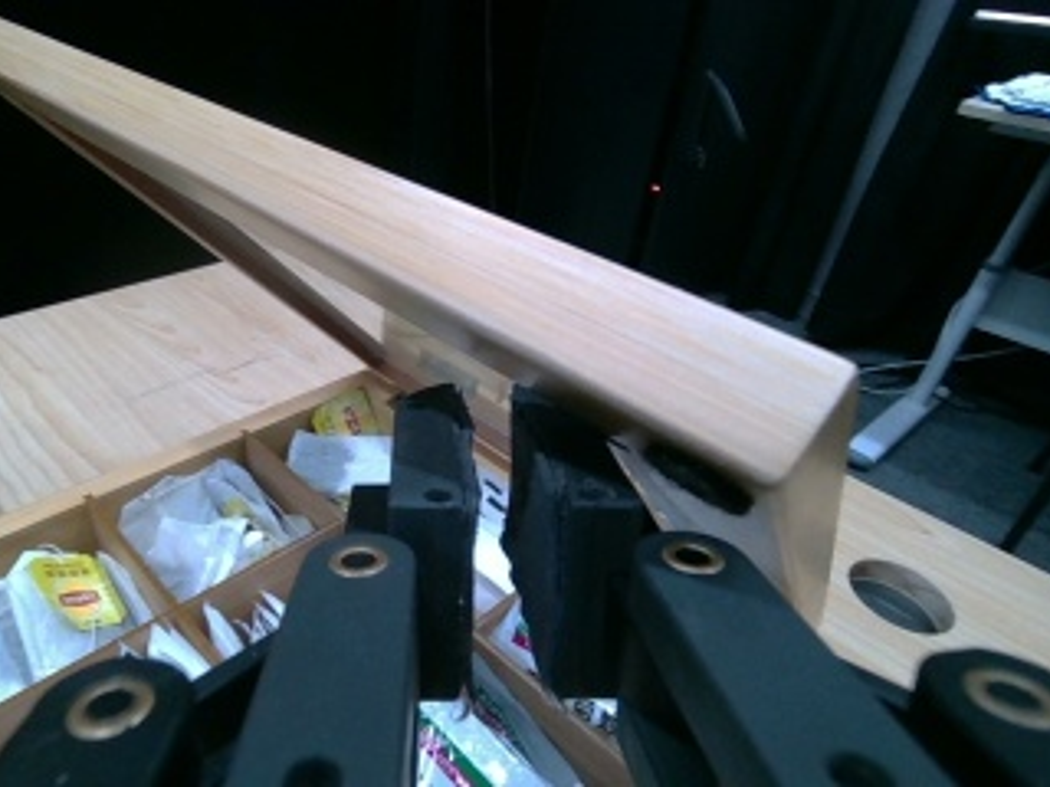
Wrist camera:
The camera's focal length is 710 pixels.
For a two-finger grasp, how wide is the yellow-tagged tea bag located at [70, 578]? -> 2.1 centimeters
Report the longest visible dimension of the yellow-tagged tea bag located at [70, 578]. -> Somewhere around 3.4 centimeters.
